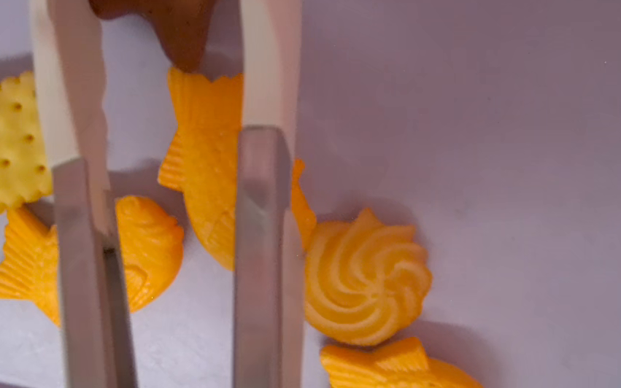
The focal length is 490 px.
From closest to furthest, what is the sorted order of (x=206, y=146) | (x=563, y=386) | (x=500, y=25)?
1. (x=206, y=146)
2. (x=500, y=25)
3. (x=563, y=386)

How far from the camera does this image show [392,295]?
0.530ft

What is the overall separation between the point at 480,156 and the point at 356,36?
5.2 centimetres

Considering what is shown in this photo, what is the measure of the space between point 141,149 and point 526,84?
4.64 inches

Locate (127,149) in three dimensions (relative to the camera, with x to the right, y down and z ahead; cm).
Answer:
(-5.9, -1.3, 15.1)

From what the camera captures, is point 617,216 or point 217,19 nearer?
point 217,19

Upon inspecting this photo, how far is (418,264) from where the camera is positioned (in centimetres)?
16.3

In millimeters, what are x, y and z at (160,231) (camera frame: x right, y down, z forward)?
(-46, 11, 143)

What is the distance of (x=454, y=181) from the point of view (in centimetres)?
17.1

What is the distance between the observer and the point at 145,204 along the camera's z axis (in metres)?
0.144

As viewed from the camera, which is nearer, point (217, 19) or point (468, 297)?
point (217, 19)

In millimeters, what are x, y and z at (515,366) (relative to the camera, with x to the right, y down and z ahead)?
(69, 58, 188)

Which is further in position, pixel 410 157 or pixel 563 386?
pixel 563 386

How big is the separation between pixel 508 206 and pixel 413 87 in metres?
0.048

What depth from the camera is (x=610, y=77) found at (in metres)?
0.172

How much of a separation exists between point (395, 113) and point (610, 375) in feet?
0.385

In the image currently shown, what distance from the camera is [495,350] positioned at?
18.6 centimetres

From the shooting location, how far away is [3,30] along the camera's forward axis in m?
0.138

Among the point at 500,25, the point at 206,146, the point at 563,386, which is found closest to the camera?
the point at 206,146

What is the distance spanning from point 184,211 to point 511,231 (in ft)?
0.350

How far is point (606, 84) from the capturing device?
0.566ft

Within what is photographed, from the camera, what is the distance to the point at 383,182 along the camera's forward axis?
0.167 meters
